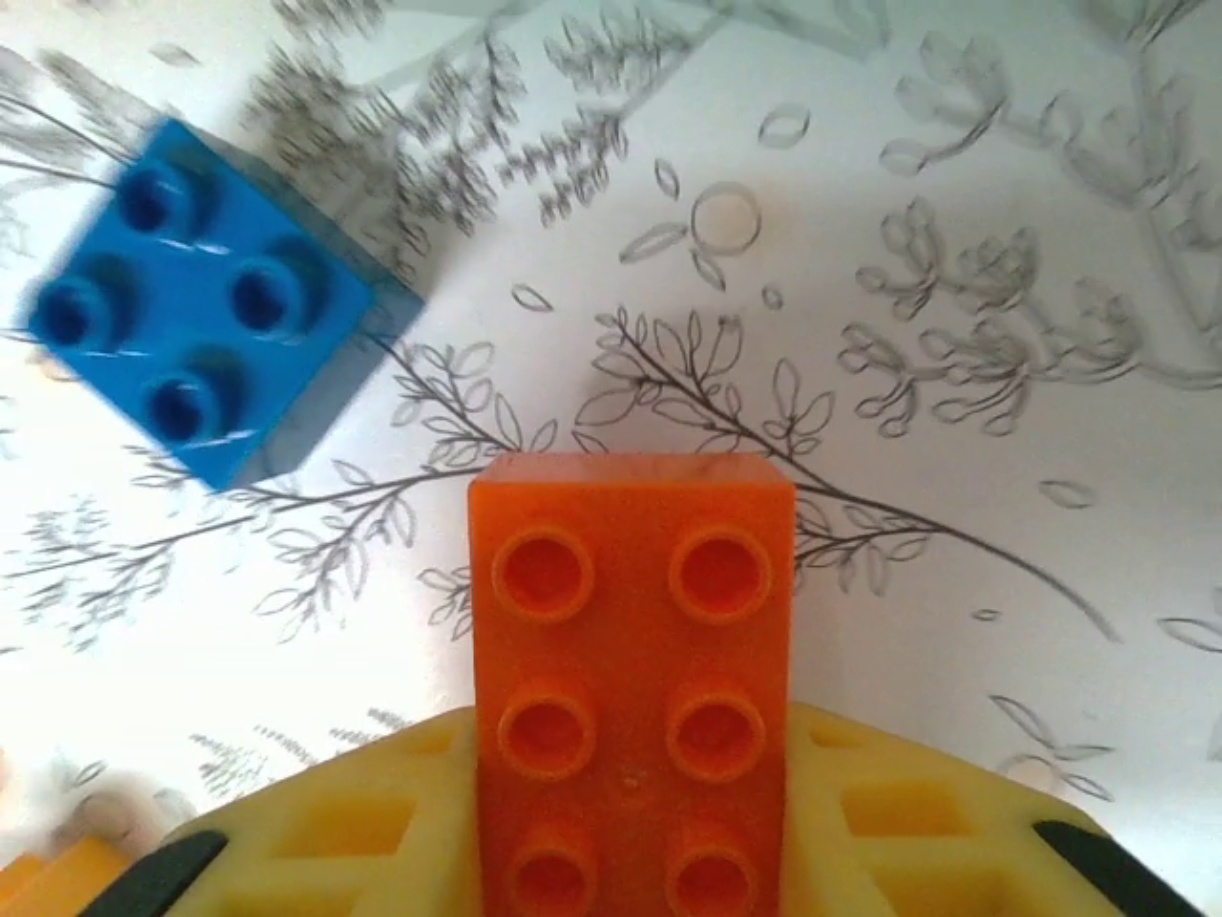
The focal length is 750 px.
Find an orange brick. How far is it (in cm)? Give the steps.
Pixel: (634, 574)
Edge pixels: (476, 685), (787, 685)
Size in pixels = 787 - 476 = 311 px
True size ~ 3.1 cm
Distance from the camera = focal length * true size / size in pixels = 750 * 3.1 / 311 = 7.5 cm
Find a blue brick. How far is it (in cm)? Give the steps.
Pixel: (210, 291)
Edge pixels: (100, 210), (307, 387)
Size in pixels = sqrt((307 - 100)**2 + (387 - 210)**2) = 272 px
True size ~ 3.1 cm
Distance from the camera = focal length * true size / size in pixels = 750 * 3.1 / 272 = 8.5 cm
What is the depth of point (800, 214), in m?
0.10
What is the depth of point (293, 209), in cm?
8.9
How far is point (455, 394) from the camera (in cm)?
10.4
